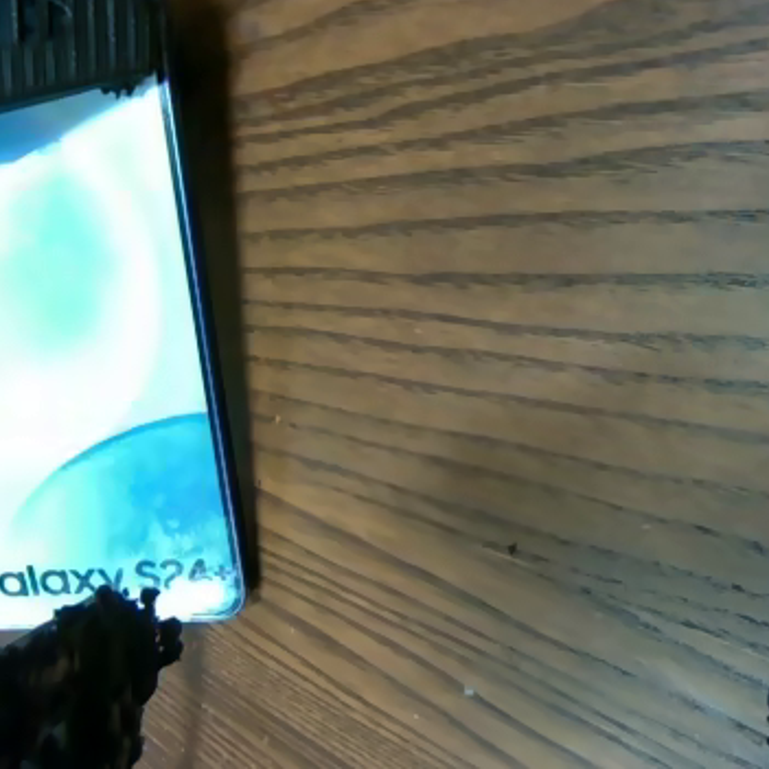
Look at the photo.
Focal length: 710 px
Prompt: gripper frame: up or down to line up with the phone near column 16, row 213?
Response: Up.

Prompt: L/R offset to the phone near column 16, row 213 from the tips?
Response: Left by 10.4 cm.

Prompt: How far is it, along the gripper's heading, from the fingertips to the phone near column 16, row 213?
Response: 8.6 cm.

